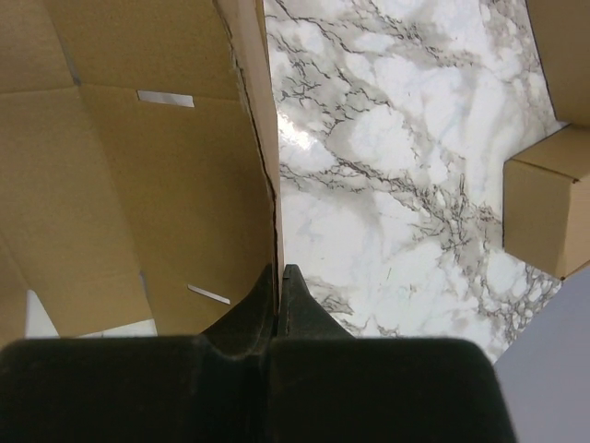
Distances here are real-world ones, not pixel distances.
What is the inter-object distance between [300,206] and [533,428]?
18.39 inches

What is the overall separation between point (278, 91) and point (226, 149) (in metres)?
0.070

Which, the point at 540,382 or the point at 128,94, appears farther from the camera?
the point at 540,382

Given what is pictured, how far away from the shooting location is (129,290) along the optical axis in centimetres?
23.0

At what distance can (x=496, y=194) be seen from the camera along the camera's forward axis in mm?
340

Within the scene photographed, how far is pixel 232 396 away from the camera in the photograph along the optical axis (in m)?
0.051

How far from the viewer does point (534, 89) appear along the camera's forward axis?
0.990 ft

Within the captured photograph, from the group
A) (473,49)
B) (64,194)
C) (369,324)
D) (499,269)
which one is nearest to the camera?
(64,194)

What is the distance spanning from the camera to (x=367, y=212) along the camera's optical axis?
0.285 metres

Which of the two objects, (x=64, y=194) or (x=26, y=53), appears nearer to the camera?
(x=26, y=53)

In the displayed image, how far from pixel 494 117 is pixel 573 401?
1.301 feet

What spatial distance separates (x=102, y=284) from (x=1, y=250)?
2.13 inches

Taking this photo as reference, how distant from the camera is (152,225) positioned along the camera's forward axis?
20.9cm

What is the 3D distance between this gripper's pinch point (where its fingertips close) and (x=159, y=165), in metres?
0.088

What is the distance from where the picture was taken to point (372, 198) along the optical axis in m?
0.281

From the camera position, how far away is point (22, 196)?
184mm

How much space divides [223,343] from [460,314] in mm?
393

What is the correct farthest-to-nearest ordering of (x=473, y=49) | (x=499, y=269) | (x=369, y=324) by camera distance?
1. (x=499, y=269)
2. (x=369, y=324)
3. (x=473, y=49)

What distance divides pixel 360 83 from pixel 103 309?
0.221 metres

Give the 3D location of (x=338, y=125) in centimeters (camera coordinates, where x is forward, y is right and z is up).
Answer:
(24.2, 2.8, 6.6)

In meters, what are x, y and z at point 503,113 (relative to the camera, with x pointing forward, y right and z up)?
(0.299, 0.172, 0.092)

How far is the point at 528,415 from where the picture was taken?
478 mm

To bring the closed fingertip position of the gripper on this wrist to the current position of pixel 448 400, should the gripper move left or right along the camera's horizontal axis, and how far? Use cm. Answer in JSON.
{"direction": "right", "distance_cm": 1.9}

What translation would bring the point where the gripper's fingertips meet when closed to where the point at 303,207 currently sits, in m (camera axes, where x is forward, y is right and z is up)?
(0.109, 0.011, 0.031)

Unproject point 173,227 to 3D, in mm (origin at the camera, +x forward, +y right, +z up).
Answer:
(204, -70, -2)

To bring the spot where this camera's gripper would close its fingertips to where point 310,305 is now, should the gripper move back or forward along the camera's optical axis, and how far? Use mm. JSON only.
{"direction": "back", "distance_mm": 50}

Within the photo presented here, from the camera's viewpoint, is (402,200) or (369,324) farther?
(369,324)
